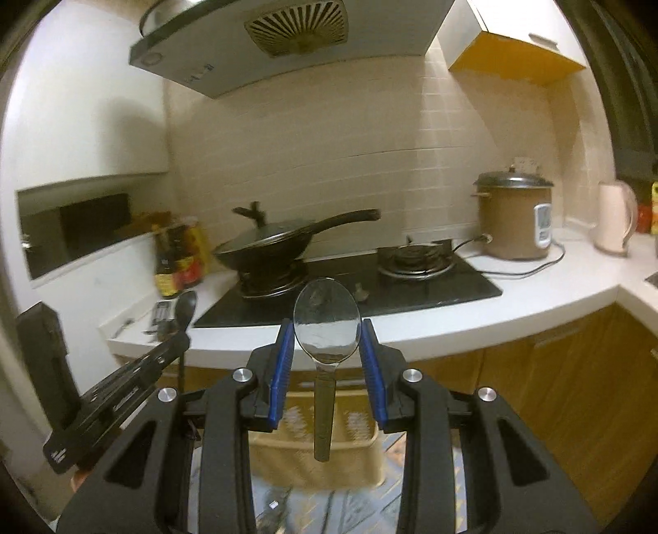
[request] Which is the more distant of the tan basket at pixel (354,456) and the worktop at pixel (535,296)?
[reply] the worktop
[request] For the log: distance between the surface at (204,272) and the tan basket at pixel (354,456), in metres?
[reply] The distance is about 0.974 m.
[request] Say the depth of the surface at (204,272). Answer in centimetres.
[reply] It's about 98.9 cm away.
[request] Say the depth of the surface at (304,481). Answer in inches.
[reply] I'd estimate 9.7 in.
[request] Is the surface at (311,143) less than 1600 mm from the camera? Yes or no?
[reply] yes
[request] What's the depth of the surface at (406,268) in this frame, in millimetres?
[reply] The depth is 643 mm.
